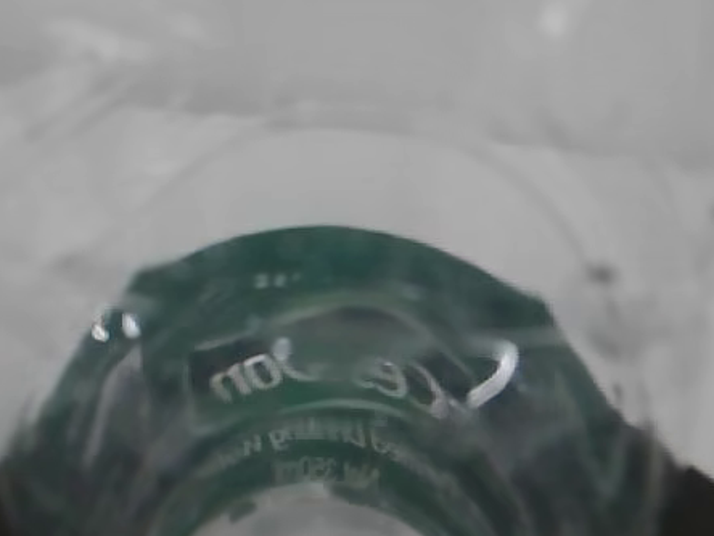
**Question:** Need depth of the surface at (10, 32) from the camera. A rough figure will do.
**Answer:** The surface at (10, 32) sits about 14 inches away.

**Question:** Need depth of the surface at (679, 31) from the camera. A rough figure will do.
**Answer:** The surface at (679, 31) sits about 13 inches away.

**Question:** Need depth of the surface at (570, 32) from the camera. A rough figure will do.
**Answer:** The surface at (570, 32) sits about 13 inches away.

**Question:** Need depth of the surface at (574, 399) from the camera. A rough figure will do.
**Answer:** The surface at (574, 399) sits about 4 inches away.

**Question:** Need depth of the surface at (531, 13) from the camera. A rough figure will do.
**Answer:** The surface at (531, 13) sits about 13 inches away.

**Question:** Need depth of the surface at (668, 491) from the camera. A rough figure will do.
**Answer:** The surface at (668, 491) sits about 3 inches away.

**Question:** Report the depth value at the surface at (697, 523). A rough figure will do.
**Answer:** 3 inches from the camera.

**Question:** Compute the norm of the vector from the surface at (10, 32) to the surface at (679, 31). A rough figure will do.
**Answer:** It comes to 12 inches.

